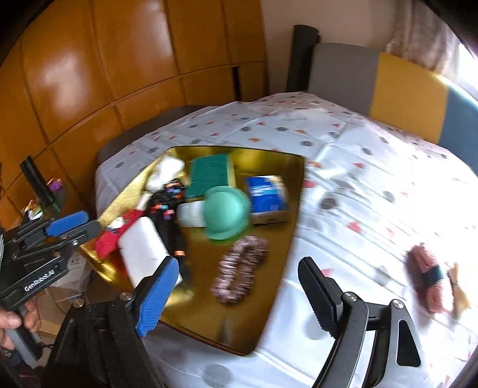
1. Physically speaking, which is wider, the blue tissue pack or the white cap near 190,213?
the blue tissue pack
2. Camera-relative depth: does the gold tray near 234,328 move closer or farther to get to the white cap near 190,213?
farther
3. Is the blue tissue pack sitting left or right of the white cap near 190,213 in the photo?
right
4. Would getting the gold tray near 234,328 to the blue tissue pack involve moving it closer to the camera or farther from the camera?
farther
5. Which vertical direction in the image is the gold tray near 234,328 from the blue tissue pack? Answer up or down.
down
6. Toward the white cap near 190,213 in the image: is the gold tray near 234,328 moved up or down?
up
